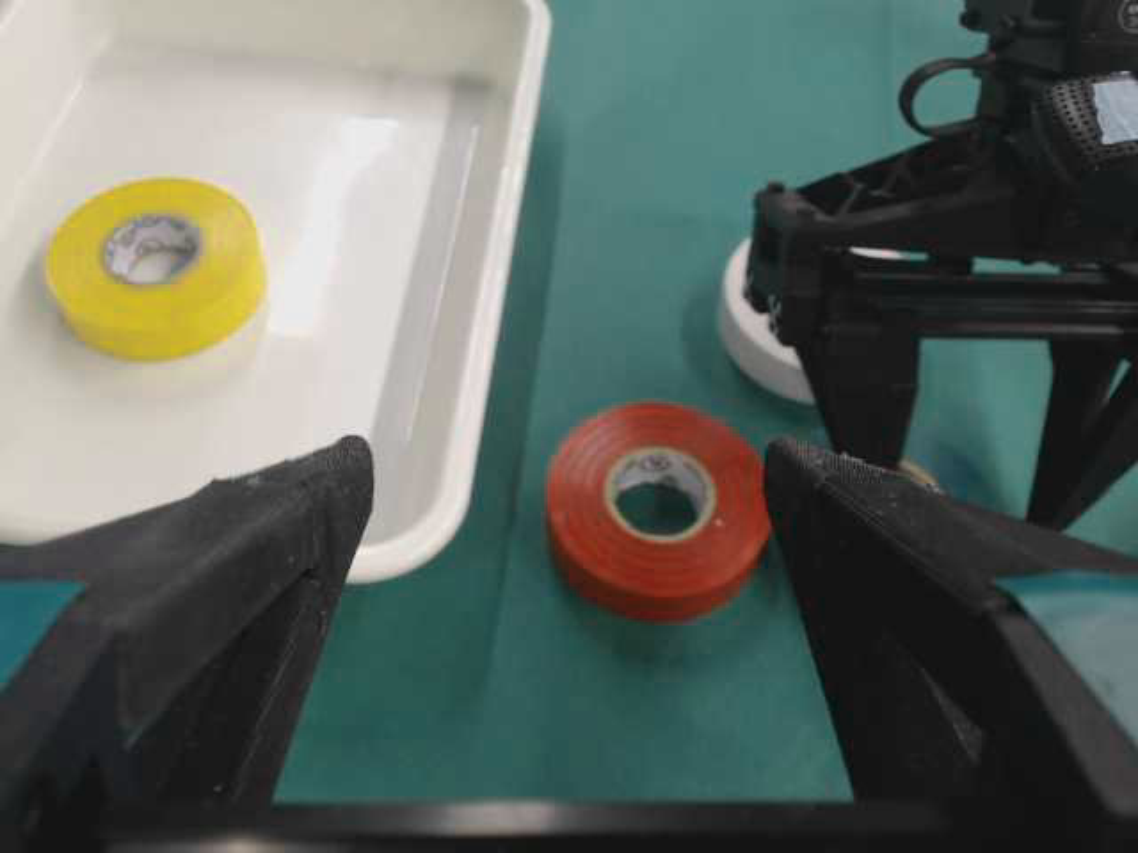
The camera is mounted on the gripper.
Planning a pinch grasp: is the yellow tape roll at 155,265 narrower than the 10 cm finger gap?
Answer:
Yes.
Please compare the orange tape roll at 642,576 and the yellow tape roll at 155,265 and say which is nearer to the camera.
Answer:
The orange tape roll is closest.
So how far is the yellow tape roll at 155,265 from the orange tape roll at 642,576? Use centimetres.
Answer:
Roughly 22.0 cm.
